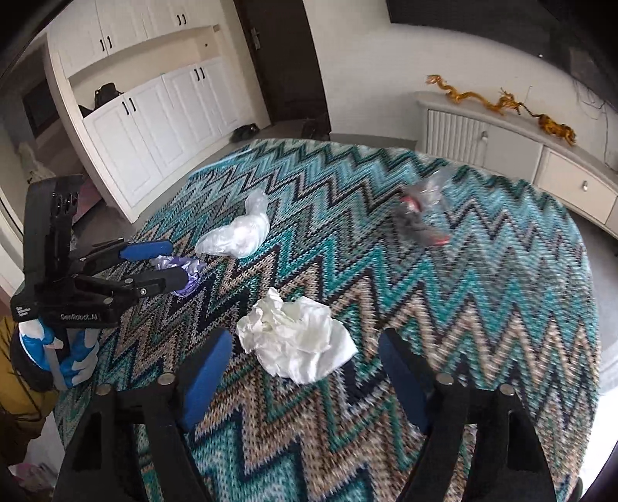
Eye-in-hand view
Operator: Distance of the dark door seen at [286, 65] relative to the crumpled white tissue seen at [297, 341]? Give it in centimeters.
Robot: Looks like 241.4 cm.
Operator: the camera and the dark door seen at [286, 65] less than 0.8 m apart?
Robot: no
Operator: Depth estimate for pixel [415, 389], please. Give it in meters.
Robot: Somewhere near 0.070 m.
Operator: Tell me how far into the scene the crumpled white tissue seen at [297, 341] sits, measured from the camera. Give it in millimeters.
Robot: It's about 134 mm away.
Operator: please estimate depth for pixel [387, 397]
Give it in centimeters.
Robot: It's roughly 12.1 cm from the lens.
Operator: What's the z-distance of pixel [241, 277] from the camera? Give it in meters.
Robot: It's about 0.206 m away.
